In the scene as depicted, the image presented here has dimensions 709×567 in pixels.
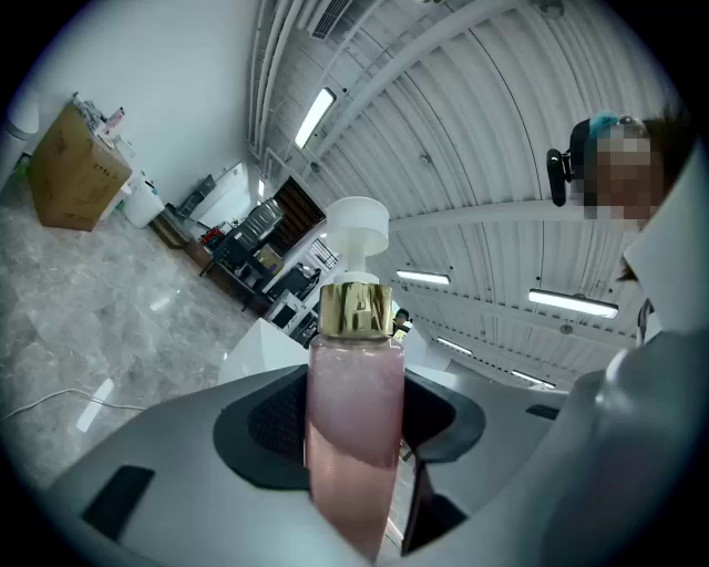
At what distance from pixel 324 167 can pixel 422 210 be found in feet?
5.581

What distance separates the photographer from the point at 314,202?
11.568 feet

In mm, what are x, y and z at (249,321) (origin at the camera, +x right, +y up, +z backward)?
(-1642, -620, -2438)

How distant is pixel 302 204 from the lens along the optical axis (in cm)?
382.0

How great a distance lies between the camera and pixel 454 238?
2142 millimetres

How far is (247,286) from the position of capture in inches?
105.30

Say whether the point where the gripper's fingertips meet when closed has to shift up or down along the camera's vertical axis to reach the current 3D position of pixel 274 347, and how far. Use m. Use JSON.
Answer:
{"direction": "down", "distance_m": 0.335}

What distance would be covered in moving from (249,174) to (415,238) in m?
5.093

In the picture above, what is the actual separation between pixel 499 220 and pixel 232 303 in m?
3.829

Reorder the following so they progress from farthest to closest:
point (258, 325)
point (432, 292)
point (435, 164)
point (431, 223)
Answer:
point (432, 292) > point (431, 223) > point (435, 164) > point (258, 325)

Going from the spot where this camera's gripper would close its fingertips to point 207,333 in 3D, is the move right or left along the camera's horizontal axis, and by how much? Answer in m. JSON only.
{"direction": "left", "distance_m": 1.380}

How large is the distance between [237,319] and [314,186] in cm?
298.6

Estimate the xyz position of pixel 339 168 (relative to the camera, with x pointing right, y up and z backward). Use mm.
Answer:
(-197, 1964, -2523)

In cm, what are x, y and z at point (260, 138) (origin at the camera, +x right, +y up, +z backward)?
(-171.7, 276.4, -235.2)

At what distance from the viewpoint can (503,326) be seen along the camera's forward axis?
103.52 inches

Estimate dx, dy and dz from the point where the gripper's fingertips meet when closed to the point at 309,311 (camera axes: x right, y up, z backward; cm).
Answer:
(-93.6, -57.8, -353.8)

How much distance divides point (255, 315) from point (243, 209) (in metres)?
4.823

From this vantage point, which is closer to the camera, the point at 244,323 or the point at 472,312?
the point at 244,323

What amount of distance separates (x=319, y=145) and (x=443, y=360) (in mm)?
6664

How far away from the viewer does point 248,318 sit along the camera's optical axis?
8.289ft

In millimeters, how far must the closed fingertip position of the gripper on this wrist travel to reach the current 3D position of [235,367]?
1170

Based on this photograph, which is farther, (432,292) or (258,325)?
(432,292)

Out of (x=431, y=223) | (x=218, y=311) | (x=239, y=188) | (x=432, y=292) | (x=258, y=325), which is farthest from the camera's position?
(x=239, y=188)

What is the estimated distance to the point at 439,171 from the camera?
155.6cm

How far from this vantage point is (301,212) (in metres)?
3.981

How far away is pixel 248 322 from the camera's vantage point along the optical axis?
2366 mm

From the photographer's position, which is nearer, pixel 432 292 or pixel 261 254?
pixel 261 254
